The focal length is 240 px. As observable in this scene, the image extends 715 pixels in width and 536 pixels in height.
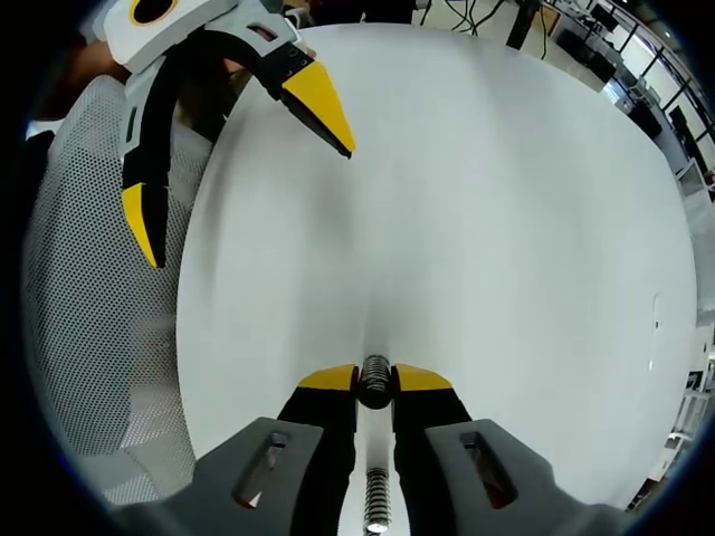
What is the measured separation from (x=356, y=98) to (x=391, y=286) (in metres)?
0.18

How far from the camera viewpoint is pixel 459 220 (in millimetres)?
164

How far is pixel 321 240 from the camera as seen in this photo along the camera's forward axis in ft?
0.54

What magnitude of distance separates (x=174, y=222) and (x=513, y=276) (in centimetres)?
30.0

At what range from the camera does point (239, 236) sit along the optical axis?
6.55 inches

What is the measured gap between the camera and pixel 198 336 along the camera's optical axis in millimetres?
150

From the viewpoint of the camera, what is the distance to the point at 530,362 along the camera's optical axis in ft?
0.46

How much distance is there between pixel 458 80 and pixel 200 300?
0.35 m

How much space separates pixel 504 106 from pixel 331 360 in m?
0.31

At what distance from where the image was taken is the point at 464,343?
0.14m

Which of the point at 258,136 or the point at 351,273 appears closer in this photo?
the point at 351,273

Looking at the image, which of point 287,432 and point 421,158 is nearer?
point 287,432

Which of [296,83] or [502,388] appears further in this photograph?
[502,388]

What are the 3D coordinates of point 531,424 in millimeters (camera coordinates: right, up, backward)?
(138, -135, -126)

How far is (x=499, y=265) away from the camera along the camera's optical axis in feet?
0.51

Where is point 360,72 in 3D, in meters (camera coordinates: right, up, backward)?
(-0.007, 0.219, -0.206)

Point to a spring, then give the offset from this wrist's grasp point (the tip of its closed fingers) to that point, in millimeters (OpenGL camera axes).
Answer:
[375, 381], offset (0, 9, 29)

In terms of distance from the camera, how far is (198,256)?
0.538 ft
